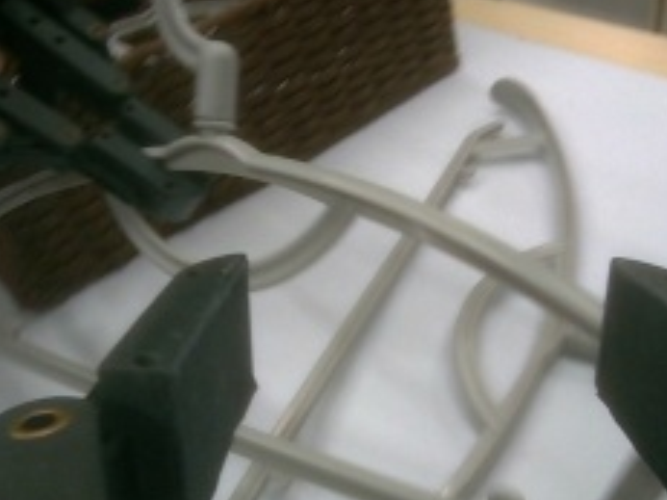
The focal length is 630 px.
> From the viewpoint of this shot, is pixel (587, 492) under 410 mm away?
yes
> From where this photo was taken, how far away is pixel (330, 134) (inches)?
18.3 in
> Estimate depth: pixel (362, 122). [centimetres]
47.8 cm
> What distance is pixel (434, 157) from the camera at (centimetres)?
43.3 cm
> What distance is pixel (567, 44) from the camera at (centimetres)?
53.0 cm
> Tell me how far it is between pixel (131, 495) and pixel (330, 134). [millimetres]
409 mm
